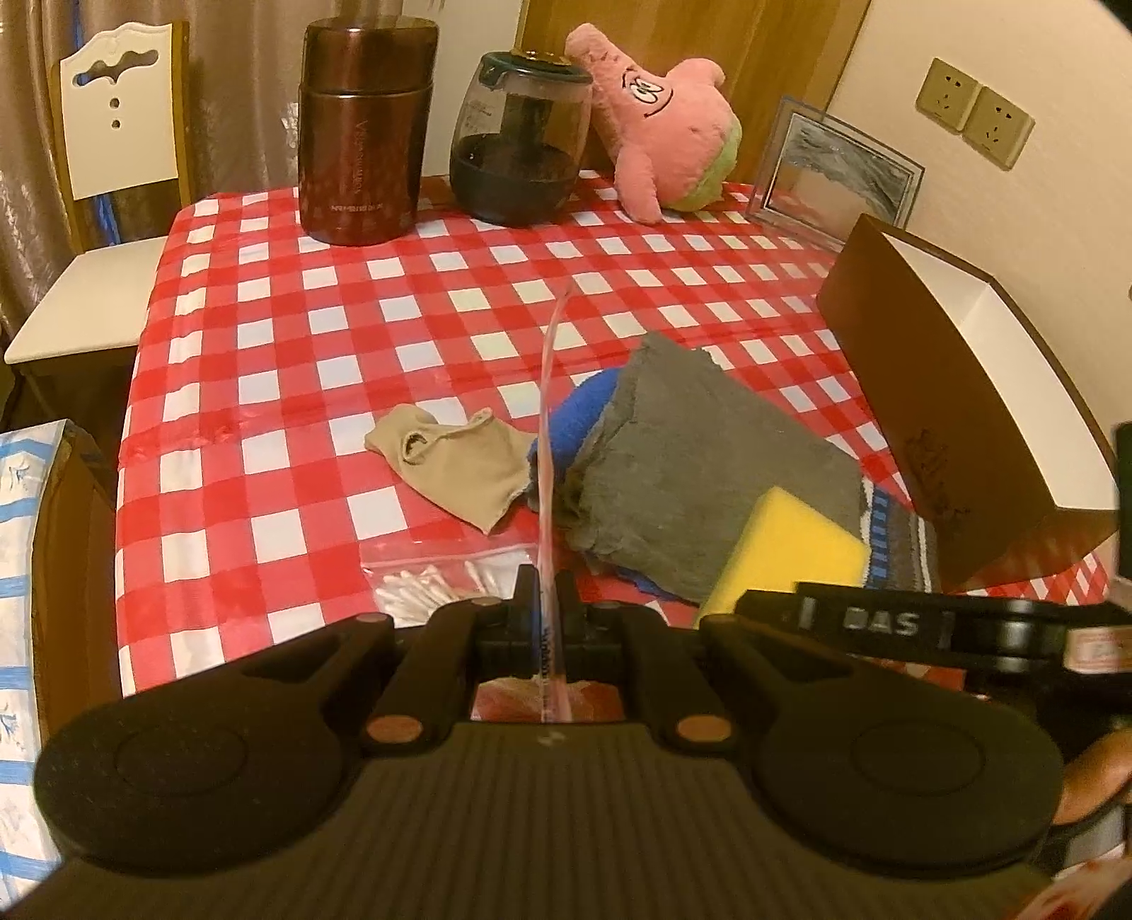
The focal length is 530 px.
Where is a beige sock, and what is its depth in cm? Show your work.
Pixel: (469, 468)
Opposite edges: (425, 496), (475, 413)
Apparent span = √((475 - 425)² + (496 - 413)²) = 97 px
Physical span ≈ 5.0 cm
Depth = focal length × physical span / apparent span = 530 × 5.0 / 97 = 27.3 cm
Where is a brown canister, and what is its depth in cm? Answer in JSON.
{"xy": [367, 71], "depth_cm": 29.8}
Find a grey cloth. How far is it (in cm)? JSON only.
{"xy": [662, 487], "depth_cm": 25.5}
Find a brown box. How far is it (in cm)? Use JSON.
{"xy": [1004, 458], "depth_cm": 25.4}
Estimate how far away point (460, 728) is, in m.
0.06
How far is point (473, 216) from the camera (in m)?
0.46
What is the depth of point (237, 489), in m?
0.25
